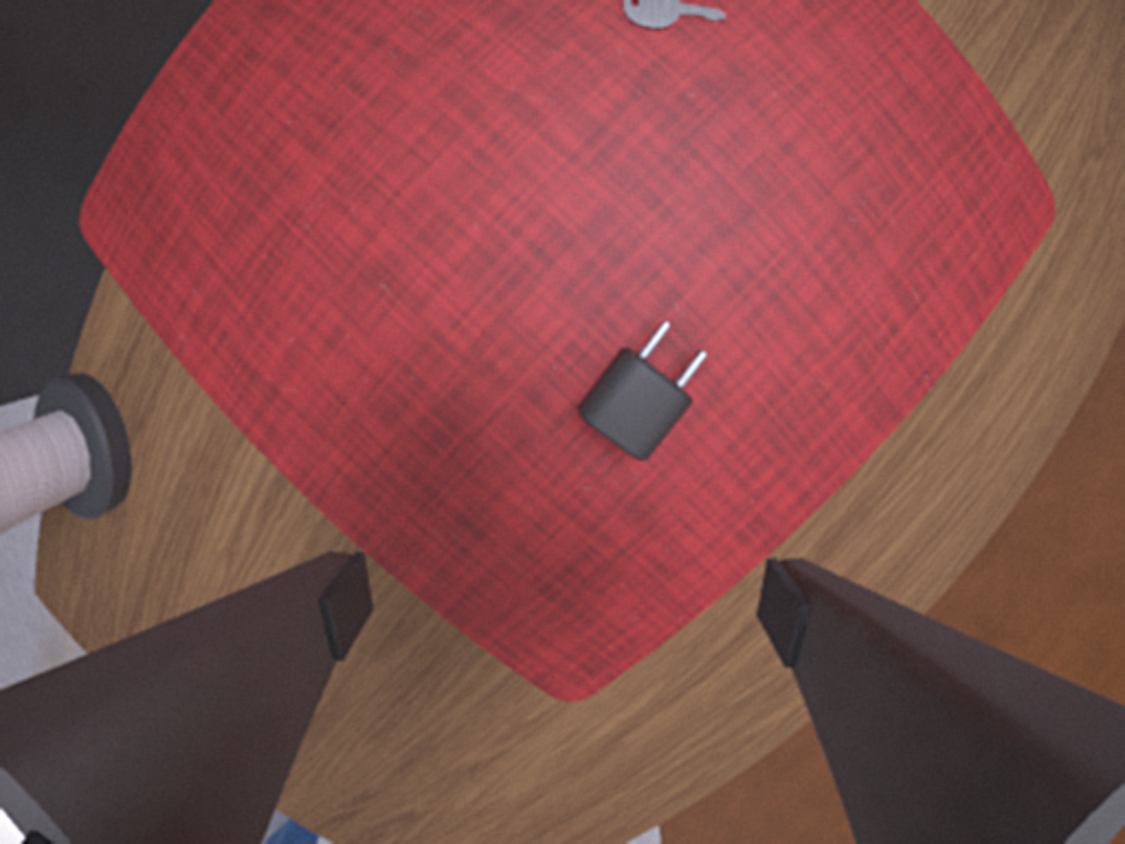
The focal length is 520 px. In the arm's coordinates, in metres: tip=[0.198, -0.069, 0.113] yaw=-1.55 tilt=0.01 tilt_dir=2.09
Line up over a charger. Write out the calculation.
Charger: pixel (638, 398)
Where the gripper would land: (571, 424)
Gap right in the picture: about 0.025 m
Gap up in the picture: about 0.016 m
Picture right, in the arm's axes = (cos(yaw), sin(yaw)) = (cos(-1.55), sin(-1.55)) = (0.021, -1.000)
Picture up, in the arm's axes = (-sin(yaw), cos(yaw)) = (1.000, 0.021)
Move = gap right * picture right + gap up * picture up = 0.025 * (0.021, -1.000) + 0.016 * (1.000, 0.021) = (0.017, -0.025) m
Target = tip + move = (0.198, -0.069) + (0.017, -0.025) = (0.215, -0.094) m
Length of the move = sqrt(0.017^2 + (-0.025)^2) = 0.030 m
Lined up before the move (within 0.02 m)? 0.030 >= 0.02, so no
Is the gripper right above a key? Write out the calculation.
Key: pixel (664, 14)
Where the gripper would land: (571, 424)
Gap right in the picture: about 0.039 m
Gap up in the picture: about 0.184 m
Picture right, in the arm's axes = (cos(yaw), sin(yaw)) = (cos(-1.55), sin(-1.55)) = (0.021, -1.000)
Picture up, in the arm's axes = (-sin(yaw), cos(yaw)) = (1.000, 0.021)
Move = gap right * picture right + gap up * picture up = 0.039 * (0.021, -1.000) + 0.184 * (1.000, 0.021) = (0.185, -0.035) m
Target = tip + move = (0.198, -0.069) + (0.185, -0.035) = (0.383, -0.104) m
Length of the move = sqrt(0.185^2 + (-0.035)^2) = 0.188 m
Lined up (within 0.02 m)? 0.188 >= 0.02, so no
